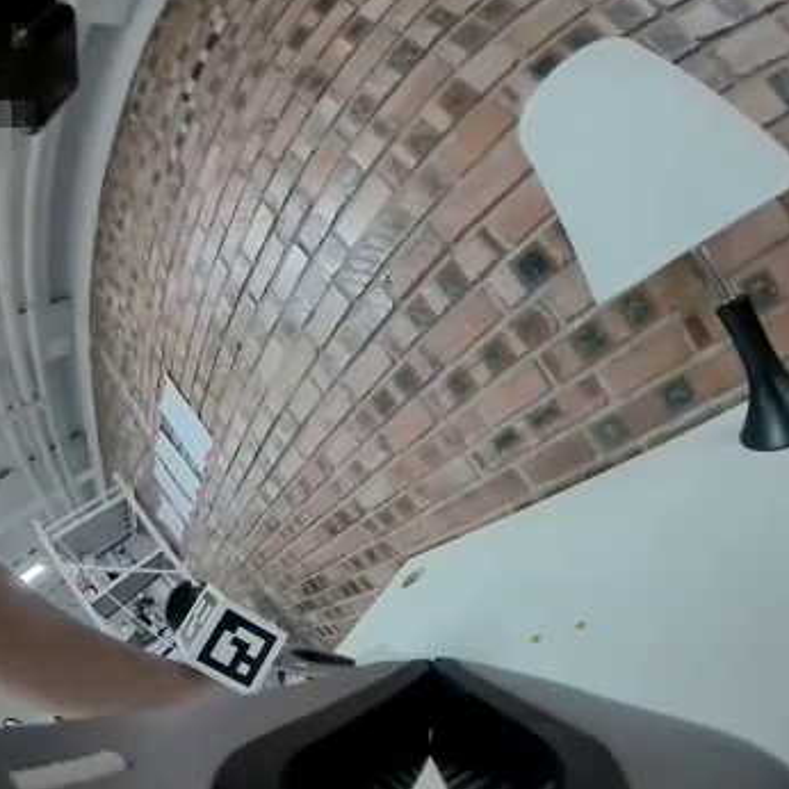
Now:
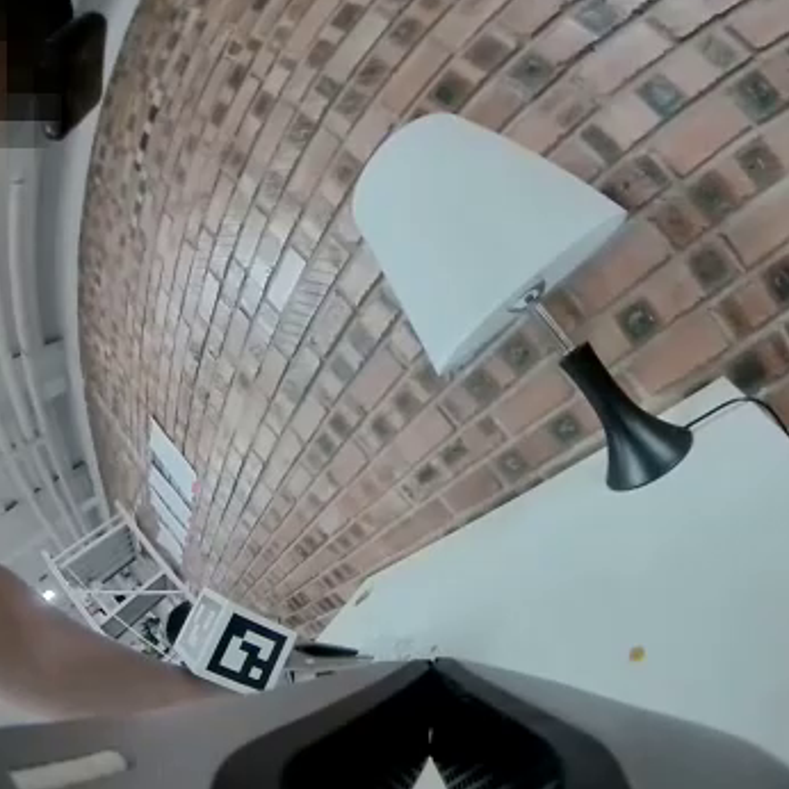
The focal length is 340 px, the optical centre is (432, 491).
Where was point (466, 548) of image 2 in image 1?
[561, 520]
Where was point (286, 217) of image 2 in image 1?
[372, 144]
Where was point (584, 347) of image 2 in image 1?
[744, 299]
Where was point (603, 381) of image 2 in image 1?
[757, 336]
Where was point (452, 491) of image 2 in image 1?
[533, 460]
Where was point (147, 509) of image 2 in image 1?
[148, 481]
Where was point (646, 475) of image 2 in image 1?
[787, 439]
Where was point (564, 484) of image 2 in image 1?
[682, 449]
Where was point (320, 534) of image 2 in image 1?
[357, 509]
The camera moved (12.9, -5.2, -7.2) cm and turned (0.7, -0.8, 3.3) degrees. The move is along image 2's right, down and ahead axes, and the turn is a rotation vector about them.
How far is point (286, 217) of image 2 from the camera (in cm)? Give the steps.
Match in image 1: (372, 144)
Lens distortion: too large to triangulate
Estimated depth ~ 44.9 cm
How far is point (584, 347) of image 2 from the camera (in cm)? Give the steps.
Match in image 1: (744, 299)
Lens distortion: too large to triangulate
Estimated depth ~ 28.4 cm
